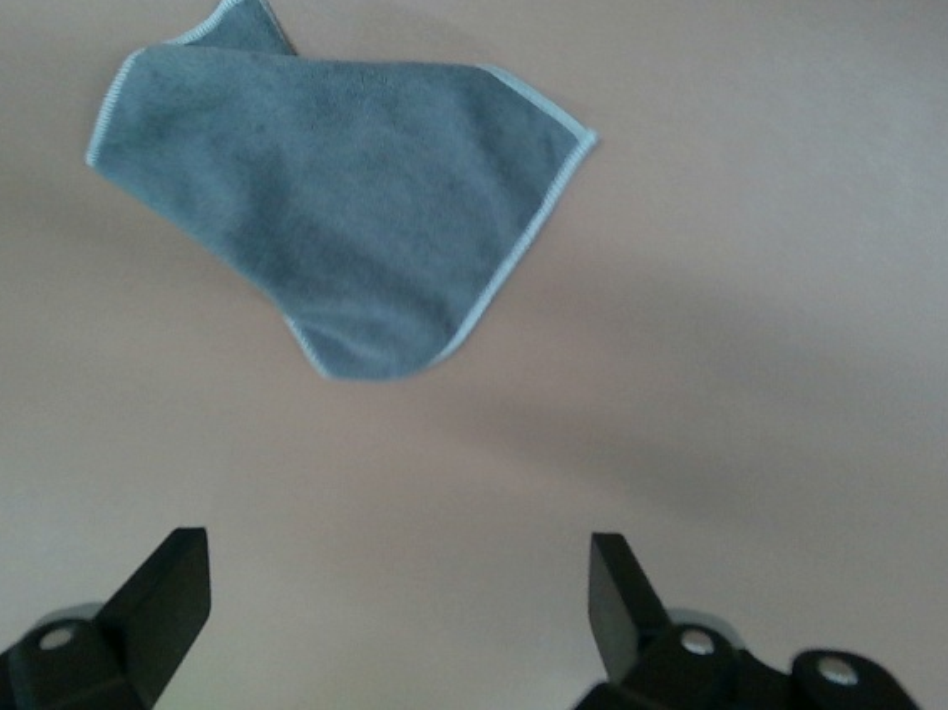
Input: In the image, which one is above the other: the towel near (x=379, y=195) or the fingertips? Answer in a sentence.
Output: The towel near (x=379, y=195) appears above the fingertips in the image.
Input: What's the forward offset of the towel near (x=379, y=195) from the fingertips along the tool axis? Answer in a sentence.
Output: Depth-wise, along the approach, the towel near (x=379, y=195) lies in front of the fingers by 22.8 centimeters.
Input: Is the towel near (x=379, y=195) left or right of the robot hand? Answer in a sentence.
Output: Compared with the jaws, the towel near (x=379, y=195) is off to the left.
